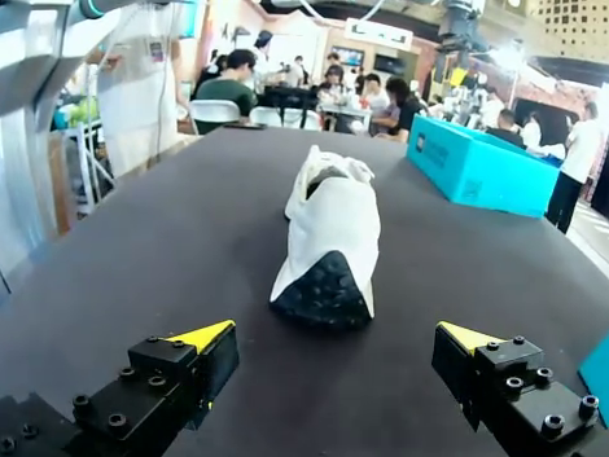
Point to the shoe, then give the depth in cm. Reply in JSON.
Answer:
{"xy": [325, 234], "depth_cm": 19.5}

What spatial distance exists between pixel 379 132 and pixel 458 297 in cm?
259.7

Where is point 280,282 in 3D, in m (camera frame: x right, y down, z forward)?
(-0.022, 0.048, 0.239)

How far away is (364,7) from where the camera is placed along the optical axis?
4.533m

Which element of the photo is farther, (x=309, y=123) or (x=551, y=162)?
(x=551, y=162)

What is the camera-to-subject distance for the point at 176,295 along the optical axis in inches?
9.25

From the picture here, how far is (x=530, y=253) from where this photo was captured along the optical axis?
0.353 m

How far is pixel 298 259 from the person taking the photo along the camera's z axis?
215mm

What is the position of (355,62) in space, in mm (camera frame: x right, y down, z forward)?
(1049, -3736, 5249)

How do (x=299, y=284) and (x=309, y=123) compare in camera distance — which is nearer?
(x=299, y=284)

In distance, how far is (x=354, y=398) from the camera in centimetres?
16.5

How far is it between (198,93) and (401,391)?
209.3cm

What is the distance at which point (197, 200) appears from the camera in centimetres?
40.9

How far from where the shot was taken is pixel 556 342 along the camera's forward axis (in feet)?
0.612

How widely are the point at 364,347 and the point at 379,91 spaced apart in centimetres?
330.3

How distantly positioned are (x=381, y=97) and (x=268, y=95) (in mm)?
1811

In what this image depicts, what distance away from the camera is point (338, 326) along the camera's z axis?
21.6 cm

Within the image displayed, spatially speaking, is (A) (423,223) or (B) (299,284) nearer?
(B) (299,284)
